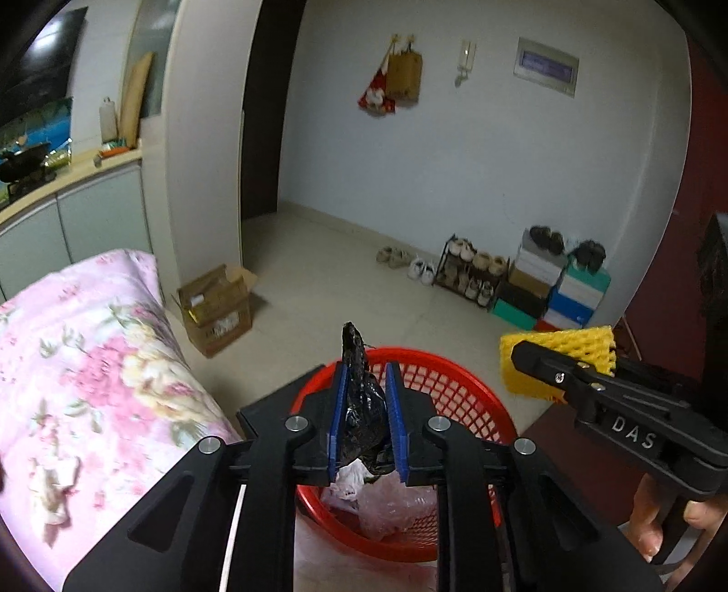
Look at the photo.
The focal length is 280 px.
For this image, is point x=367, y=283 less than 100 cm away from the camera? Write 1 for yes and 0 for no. 0
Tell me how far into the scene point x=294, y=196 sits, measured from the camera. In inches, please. 87.8 in.
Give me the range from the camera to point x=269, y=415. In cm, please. 37.0 cm.
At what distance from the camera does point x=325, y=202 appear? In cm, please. 212.6 cm.
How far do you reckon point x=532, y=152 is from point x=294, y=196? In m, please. 1.852 m.
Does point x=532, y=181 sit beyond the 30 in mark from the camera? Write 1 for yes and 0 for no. 1
